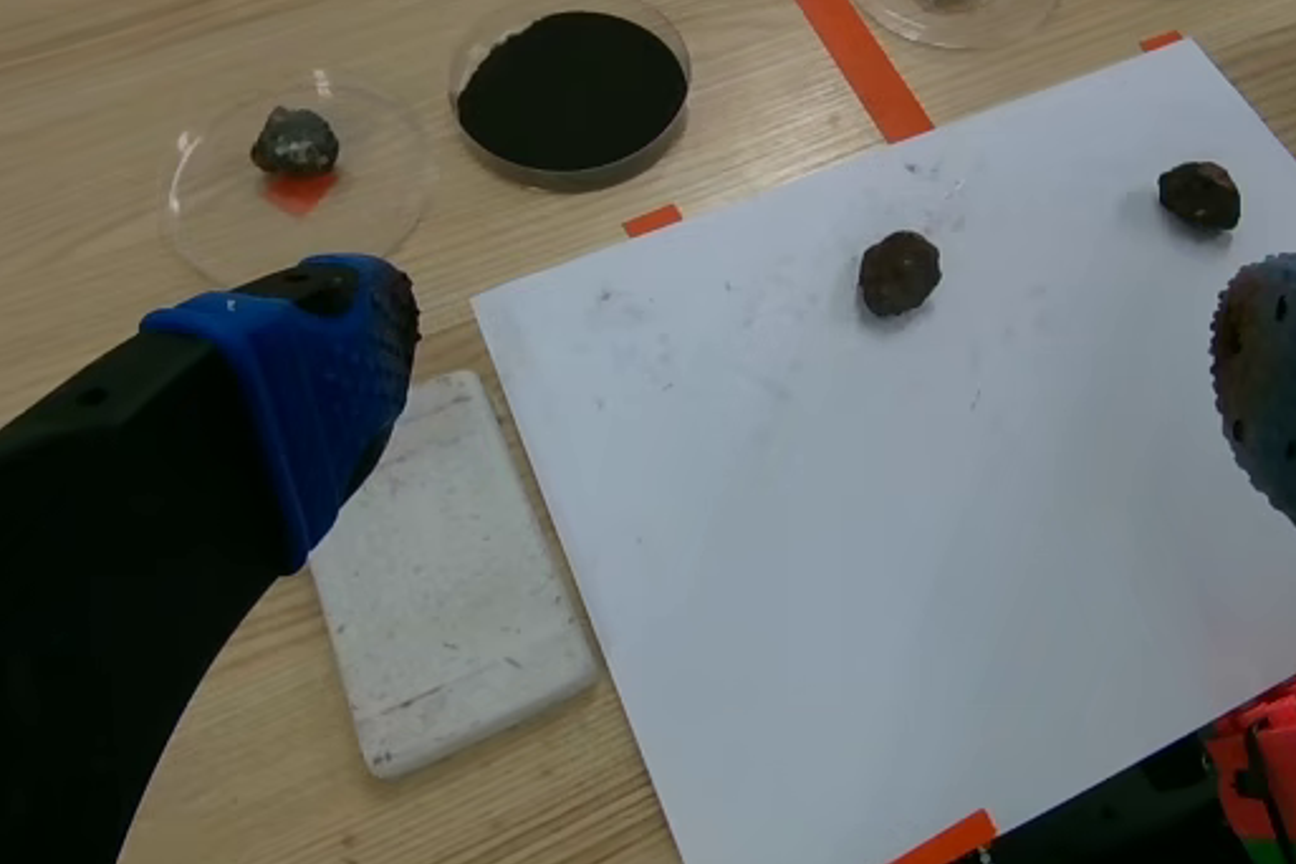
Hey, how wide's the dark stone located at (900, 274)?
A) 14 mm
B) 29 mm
B)
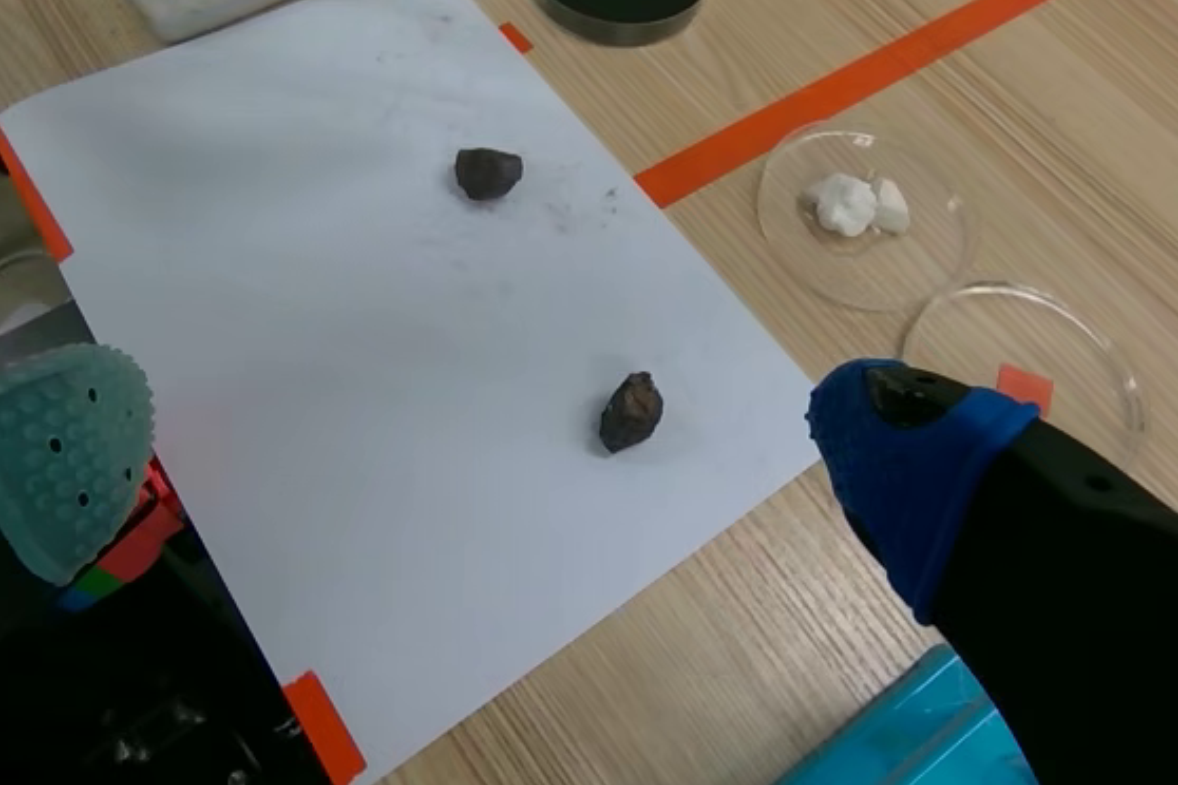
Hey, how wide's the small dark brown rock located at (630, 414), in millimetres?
19 mm
